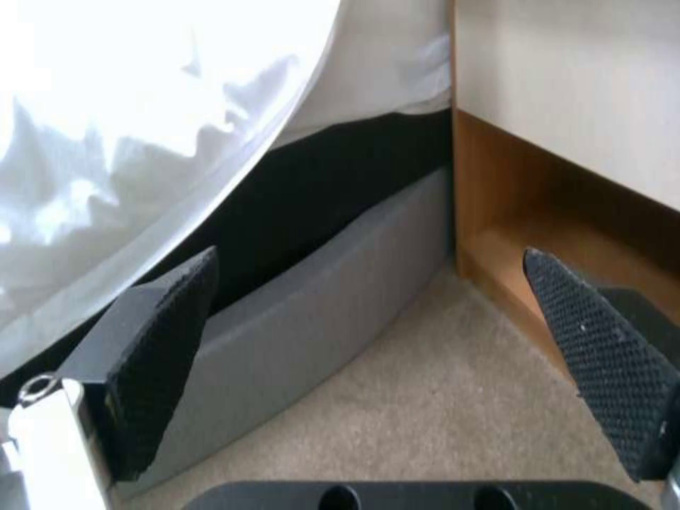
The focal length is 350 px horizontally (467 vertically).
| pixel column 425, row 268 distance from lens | 26.1 in |
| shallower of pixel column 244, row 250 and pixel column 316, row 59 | pixel column 316, row 59 |
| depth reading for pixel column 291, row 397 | 23.2 in |
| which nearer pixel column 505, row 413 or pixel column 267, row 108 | pixel column 267, row 108 |
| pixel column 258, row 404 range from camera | 22.2 in |
